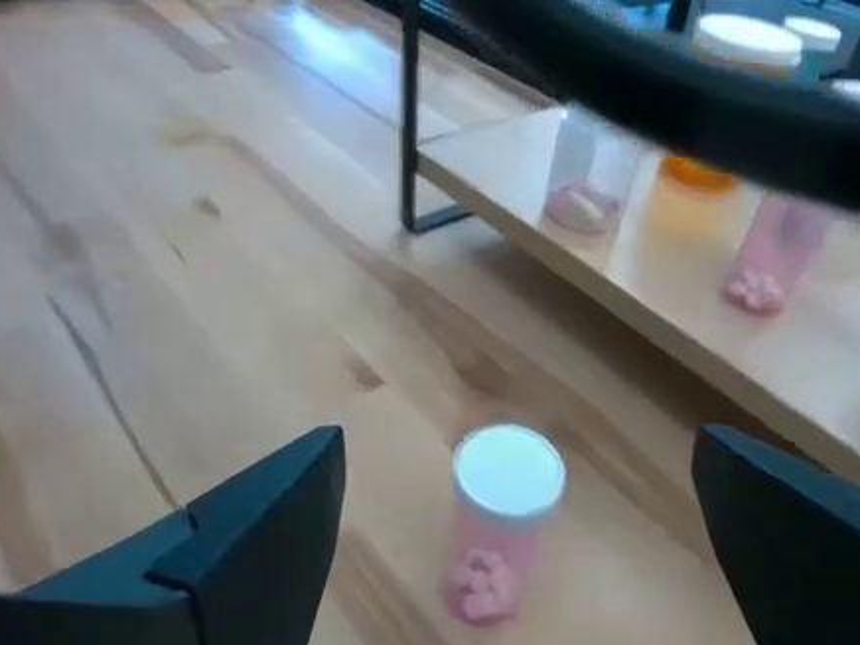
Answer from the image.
Q1. In the picture, if the white cap near (744, 40) slid a little to the right, would the sideways gap between the white cap near (744, 40) and the pink bottle near (507, 462) widen?
A1. yes

Q2. Starting your eye at the white cap near (744, 40) in the image and moving it to the pink bottle near (507, 462), does your gaze move left or right?
A2. left

Q3. With one ping from a sonar on the camera, would it pick up the echo off the white cap near (744, 40) after the one off the pink bottle near (507, 462)?
A3. yes

